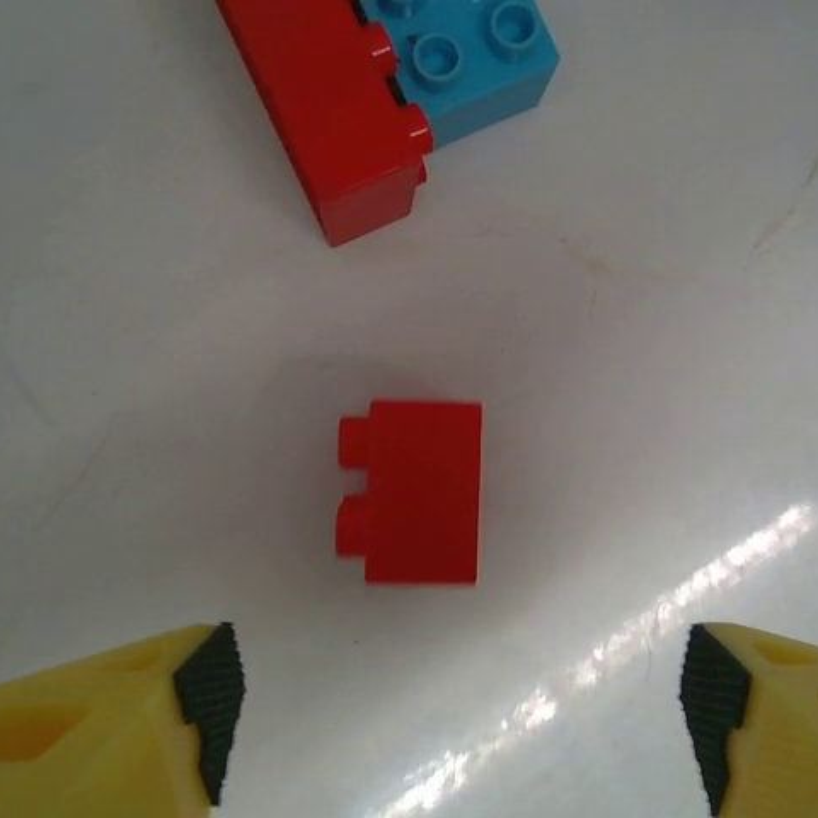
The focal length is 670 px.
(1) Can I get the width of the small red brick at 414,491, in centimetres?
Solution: ~2cm
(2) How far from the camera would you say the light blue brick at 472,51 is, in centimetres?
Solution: ~13cm
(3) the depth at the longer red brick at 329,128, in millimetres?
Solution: ~113mm
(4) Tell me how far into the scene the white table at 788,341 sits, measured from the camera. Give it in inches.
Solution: ~6in
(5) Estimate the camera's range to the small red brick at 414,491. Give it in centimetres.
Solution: ~11cm
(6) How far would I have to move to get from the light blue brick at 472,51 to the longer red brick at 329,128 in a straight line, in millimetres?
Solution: ~35mm
